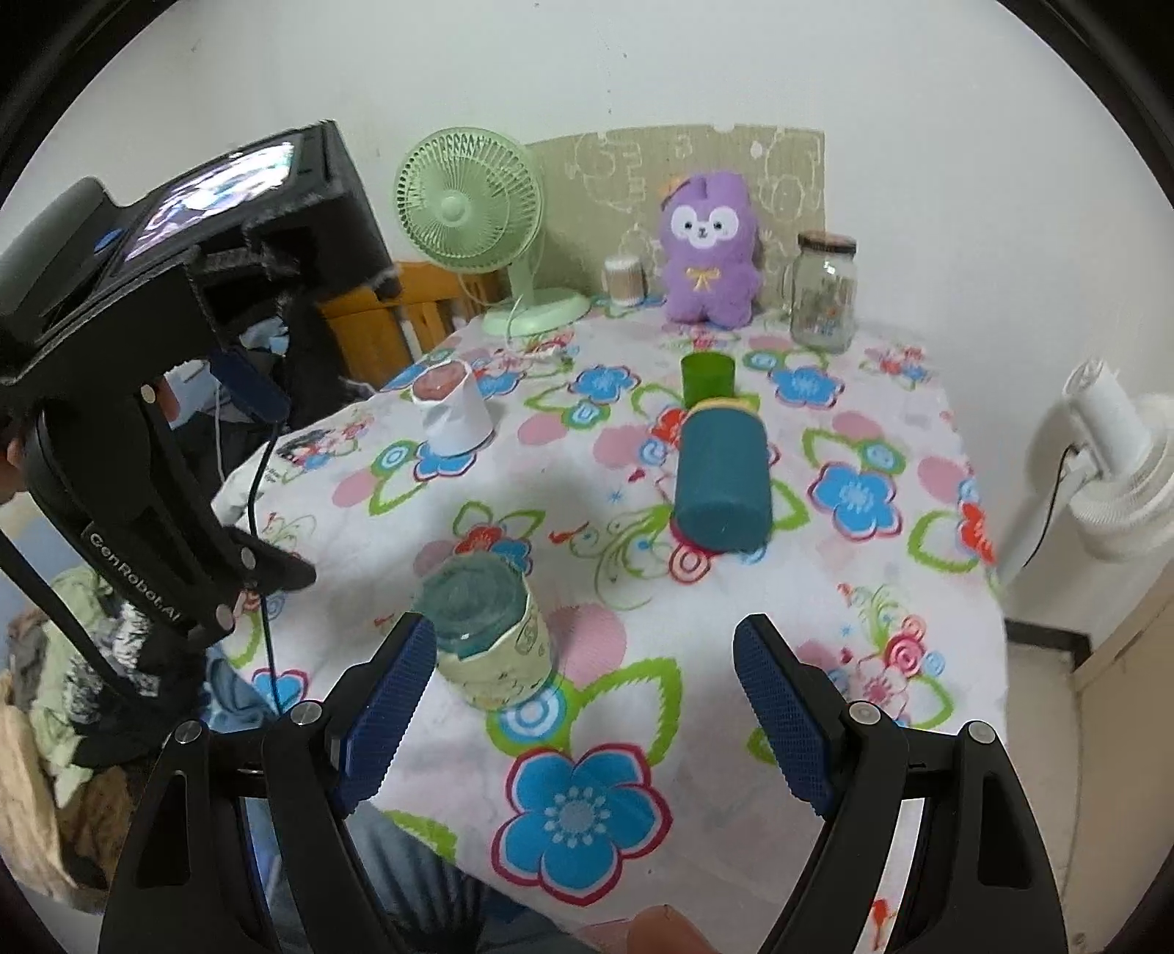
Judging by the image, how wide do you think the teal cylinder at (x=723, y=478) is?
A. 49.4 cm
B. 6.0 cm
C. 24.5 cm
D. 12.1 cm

B

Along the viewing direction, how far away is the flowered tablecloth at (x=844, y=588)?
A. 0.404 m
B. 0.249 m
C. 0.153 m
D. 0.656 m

B

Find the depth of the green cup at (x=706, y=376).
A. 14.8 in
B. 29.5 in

A

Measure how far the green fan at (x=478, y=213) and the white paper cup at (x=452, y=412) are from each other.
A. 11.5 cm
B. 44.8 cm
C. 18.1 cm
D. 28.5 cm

D

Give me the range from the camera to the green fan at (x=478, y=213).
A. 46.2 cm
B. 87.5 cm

A

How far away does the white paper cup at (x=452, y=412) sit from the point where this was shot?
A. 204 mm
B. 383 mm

B

